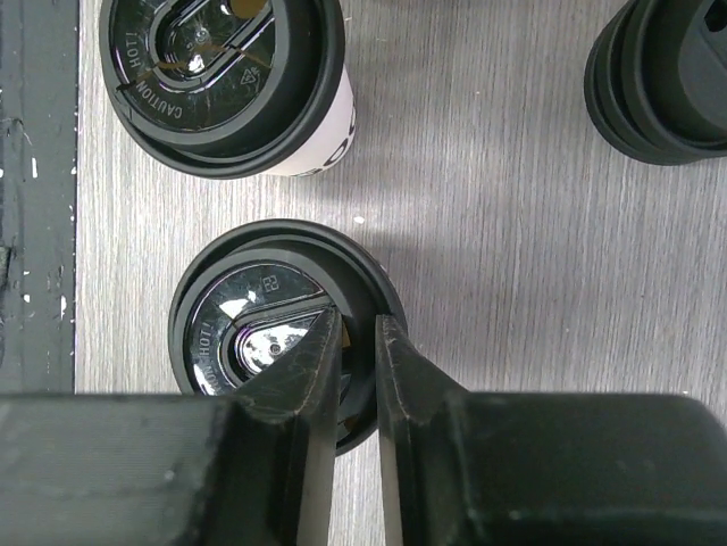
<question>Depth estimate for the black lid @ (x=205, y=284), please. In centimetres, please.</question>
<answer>15.5 centimetres</answer>
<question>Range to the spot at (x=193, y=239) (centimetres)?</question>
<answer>28.0 centimetres</answer>
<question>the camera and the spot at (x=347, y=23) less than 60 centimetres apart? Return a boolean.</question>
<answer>true</answer>
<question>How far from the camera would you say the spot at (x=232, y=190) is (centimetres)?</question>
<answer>27.3 centimetres</answer>
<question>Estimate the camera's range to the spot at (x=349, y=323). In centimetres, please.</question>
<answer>14.4 centimetres</answer>
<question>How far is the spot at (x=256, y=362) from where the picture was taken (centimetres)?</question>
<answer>15.7 centimetres</answer>
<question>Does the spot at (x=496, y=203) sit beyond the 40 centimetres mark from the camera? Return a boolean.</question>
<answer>false</answer>
